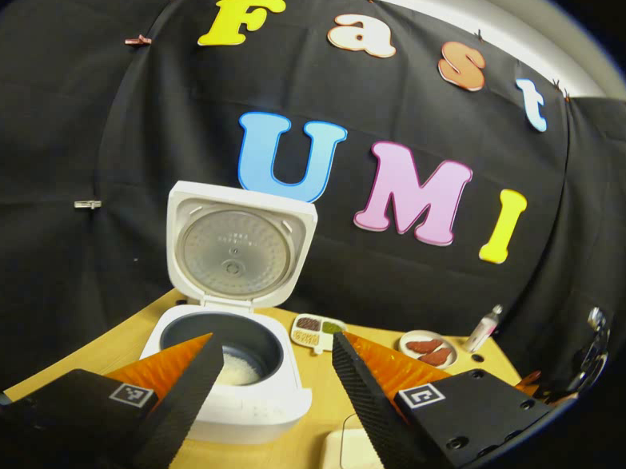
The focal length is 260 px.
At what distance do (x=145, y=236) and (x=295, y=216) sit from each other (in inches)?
26.11

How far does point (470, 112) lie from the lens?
63.7cm

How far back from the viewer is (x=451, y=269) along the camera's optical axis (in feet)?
2.504

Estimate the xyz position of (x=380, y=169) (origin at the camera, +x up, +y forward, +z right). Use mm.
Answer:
(212, 717, 206)

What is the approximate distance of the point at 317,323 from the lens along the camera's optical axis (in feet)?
2.346

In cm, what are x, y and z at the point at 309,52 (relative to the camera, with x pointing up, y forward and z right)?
(64.8, 61.5, 1.8)

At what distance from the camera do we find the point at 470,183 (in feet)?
2.282

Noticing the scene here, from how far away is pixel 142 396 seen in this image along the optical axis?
58 mm

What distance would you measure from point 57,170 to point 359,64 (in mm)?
1020

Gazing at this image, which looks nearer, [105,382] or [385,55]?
[105,382]

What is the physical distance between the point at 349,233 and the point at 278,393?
1.906ft

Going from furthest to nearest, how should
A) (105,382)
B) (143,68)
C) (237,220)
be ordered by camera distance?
(143,68), (237,220), (105,382)

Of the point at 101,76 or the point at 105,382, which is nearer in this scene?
the point at 105,382

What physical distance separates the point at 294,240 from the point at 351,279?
0.447 meters

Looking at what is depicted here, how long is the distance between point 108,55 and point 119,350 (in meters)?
1.010

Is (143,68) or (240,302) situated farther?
(143,68)

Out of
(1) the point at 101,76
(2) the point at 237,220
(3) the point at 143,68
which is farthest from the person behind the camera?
(3) the point at 143,68

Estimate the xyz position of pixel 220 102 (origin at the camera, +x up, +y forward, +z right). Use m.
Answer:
(0.467, 0.659, -0.276)

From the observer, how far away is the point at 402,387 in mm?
85

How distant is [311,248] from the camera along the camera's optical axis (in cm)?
78.5

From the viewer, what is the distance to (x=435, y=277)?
2.544 feet

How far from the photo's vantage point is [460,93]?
0.623 m

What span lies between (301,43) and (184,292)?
34.25 inches
